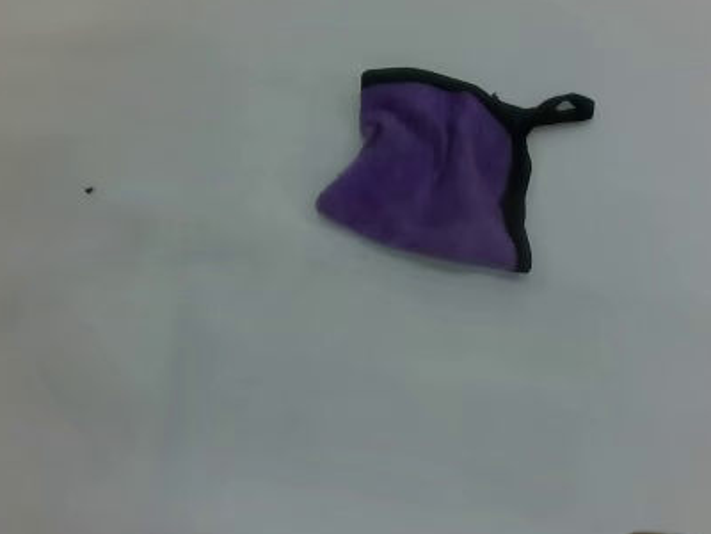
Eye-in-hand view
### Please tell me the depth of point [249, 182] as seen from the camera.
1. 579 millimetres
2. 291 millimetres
1. 579 millimetres

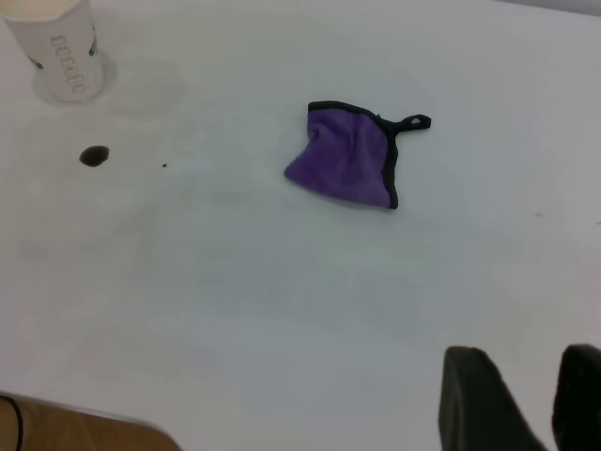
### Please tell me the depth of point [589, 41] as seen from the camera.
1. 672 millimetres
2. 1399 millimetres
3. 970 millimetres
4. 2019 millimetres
1. 672 millimetres

